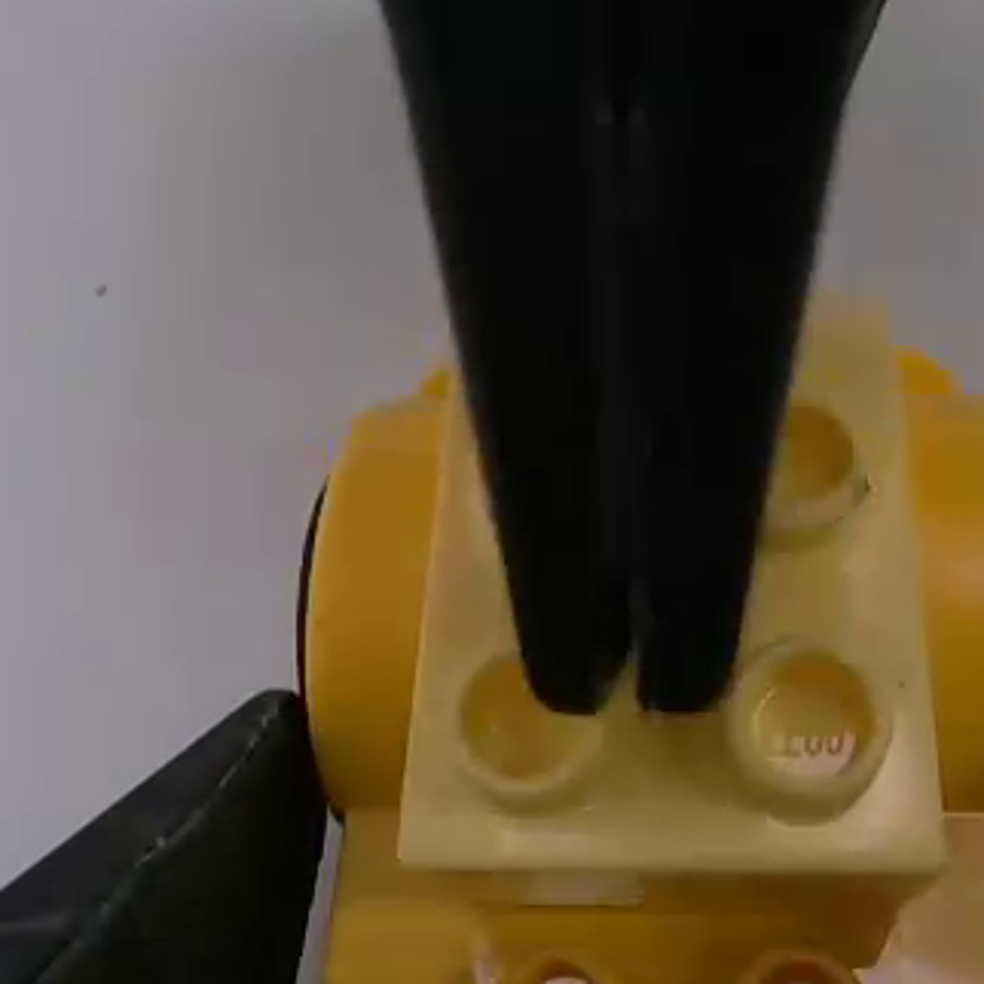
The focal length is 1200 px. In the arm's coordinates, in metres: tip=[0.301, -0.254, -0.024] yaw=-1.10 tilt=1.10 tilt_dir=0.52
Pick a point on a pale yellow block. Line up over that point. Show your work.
Pale yellow block: at (664, 817)
Spot straight below the gripper: (677, 765)
Gap right in the picture ≈ 0.001 m
Gap up in the picture ≈ -0.009 m
Picture right, in the arm's axes = (cos(yaw), sin(yaw)) = (cos(-1.10), sin(-1.10)) = (0.454, -0.891)
Picture up, in the arm's axes = (-sin(yaw), cos(yaw)) = (0.891, 0.454)
Move = gap right × picture right + gap up × picture up = 0.001 × (0.454, -0.891) + (-0.009) × (0.891, 0.454) = (-0.008, -0.005) m
New position = tip + move = (0.301, -0.254) + (-0.008, -0.005) = (0.293, -0.259) m
Length of the move = √((-0.008)² + (-0.005)²) = 0.009 m
Already lined up (within 0.02 m)? 0.009 < 0.02, so yes
